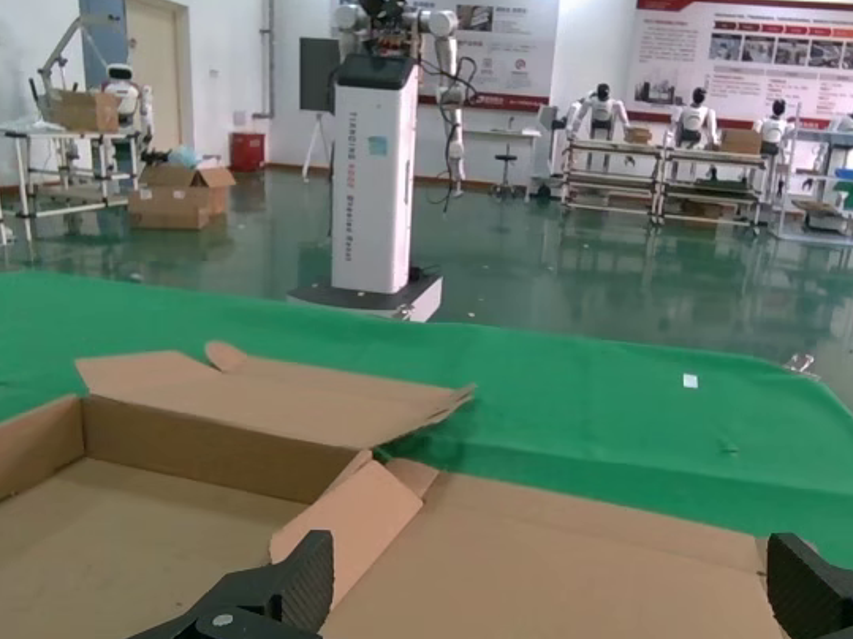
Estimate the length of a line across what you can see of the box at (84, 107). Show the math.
True span ≈ 29.1 cm
Endpoints: (83, 131), (85, 91)
Span in the image = √((85 - 83)² + (131 - 91)²) = 40 px
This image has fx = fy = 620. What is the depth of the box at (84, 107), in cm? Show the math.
Distance from the camera = focal length × true span / span in the image = 620 × 29.1 / 40 = 451.1 cm
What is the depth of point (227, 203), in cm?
549.7
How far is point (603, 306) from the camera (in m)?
3.598
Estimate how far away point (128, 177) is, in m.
4.991
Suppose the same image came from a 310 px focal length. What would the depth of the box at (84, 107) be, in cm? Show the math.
Distance from the camera = focal length × true span / span in the image = 310 × 29.1 / 40 = 225.5 cm
